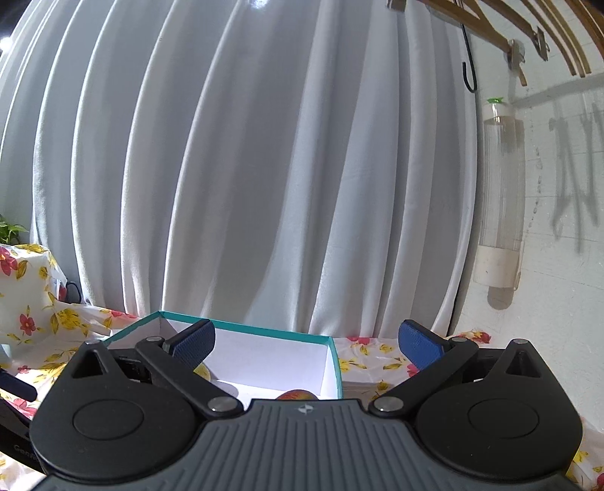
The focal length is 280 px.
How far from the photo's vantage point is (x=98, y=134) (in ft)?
1.557

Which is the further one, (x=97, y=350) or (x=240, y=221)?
(x=240, y=221)

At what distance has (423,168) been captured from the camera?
1.908 ft

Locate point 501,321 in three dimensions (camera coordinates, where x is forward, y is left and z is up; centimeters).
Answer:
(51.5, -44.3, -15.1)

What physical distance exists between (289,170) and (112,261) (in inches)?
18.66

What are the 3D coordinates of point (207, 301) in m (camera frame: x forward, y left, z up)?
(0.584, 0.215, -0.101)

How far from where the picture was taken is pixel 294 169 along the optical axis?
0.575 metres

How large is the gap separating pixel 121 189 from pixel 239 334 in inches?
17.58

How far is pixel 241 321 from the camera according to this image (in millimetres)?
622

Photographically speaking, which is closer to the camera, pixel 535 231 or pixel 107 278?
pixel 535 231

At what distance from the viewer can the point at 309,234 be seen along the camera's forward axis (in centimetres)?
59.9

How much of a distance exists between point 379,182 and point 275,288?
32.3 cm

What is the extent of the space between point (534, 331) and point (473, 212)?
332mm

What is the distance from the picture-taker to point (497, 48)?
453 mm

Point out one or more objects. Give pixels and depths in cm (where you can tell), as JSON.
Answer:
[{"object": "box", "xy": [332, 351], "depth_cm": 36.6}, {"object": "clear tube", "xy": [498, 204]}]

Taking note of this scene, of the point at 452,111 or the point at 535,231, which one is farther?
the point at 452,111

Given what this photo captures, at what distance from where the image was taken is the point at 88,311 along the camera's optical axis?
1.490 feet

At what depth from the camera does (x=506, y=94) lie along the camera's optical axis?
18.51 inches
